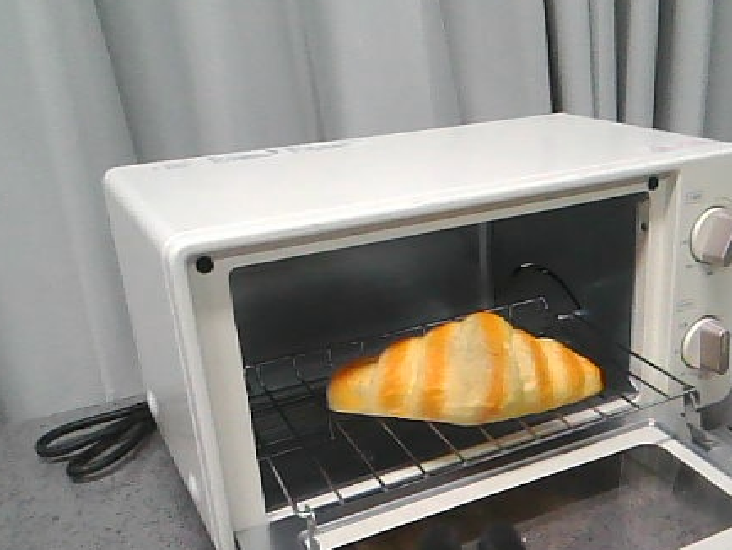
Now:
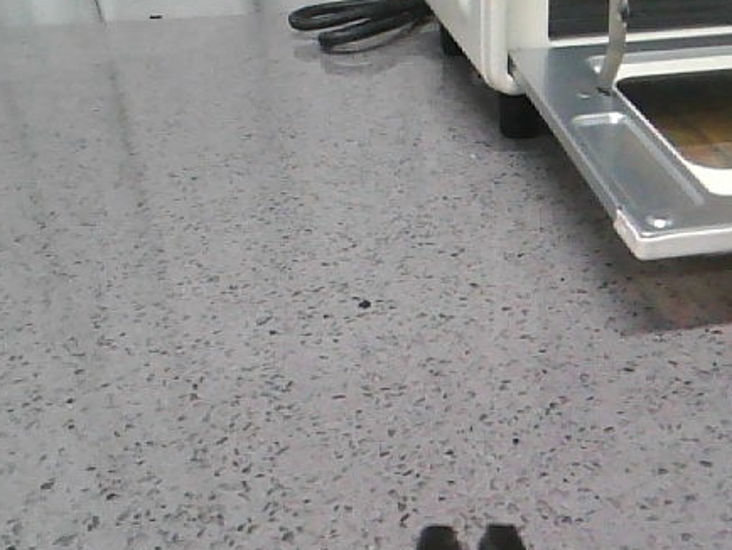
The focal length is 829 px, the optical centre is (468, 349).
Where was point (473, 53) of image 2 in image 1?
[206, 524]
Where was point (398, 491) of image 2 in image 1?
out of view
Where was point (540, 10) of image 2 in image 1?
[257, 502]
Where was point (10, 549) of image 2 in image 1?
out of view
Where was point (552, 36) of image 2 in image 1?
[268, 508]
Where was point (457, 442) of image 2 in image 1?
out of view
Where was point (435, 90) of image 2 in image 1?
[180, 521]
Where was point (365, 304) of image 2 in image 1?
out of view
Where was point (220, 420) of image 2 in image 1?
out of view
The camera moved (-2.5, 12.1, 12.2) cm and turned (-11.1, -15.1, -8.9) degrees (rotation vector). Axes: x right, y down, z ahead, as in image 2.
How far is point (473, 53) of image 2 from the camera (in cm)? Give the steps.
In image 1: (206, 524)
Lens distortion: small
Without the rotation = (206, 524) rotated by (11.1, 15.1, 8.9) degrees = (425, 333)
Parallax in y = 333 - 53 = 280 px
Pixels from centre = 333 - 349 = -16 px
Depth = (focal length × move down - pixels from centre × move ahead) / parallax = (829 × 12.1 - (-16) × 12.2) / 280 = (10030.9 - (-195.2)) / 280 = 10226.1 / 280 = 36.5 cm
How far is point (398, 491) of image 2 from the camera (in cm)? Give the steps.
In image 1: out of view, so can't triangulate
Estimated depth ≈ 19.4 cm
